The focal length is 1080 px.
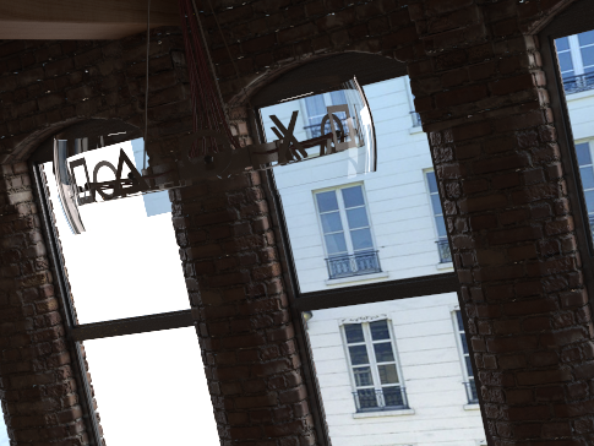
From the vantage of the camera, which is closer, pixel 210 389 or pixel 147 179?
pixel 147 179

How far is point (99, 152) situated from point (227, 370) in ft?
10.2

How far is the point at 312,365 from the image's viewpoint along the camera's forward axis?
536cm

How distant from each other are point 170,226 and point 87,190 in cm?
323

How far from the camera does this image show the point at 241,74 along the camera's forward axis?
16.6ft

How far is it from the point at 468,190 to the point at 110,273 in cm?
219

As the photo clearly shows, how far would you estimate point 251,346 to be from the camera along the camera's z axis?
5.31m

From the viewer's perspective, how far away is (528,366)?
4652 millimetres

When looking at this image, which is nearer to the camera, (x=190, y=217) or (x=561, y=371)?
(x=561, y=371)

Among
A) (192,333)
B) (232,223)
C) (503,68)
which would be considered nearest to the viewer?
(503,68)

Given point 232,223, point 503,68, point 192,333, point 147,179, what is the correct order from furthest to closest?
point 192,333
point 232,223
point 503,68
point 147,179

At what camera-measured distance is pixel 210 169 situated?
2.34 m

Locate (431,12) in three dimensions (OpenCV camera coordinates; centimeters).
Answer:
(54, -85, 439)

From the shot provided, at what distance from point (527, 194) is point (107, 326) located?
2.53 meters

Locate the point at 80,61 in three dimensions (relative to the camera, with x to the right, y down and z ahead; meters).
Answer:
(-1.10, -0.81, 5.49)

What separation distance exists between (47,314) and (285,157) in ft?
12.9

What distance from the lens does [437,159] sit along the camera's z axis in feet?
15.7

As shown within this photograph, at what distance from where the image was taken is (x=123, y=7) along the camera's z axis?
4755 mm

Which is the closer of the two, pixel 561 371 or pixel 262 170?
pixel 262 170

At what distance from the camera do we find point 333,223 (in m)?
5.21

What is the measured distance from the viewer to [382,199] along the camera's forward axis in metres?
5.07

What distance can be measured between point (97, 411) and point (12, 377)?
52 centimetres

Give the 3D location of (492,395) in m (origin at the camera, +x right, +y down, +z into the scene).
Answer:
(0.87, 0.76, 4.79)
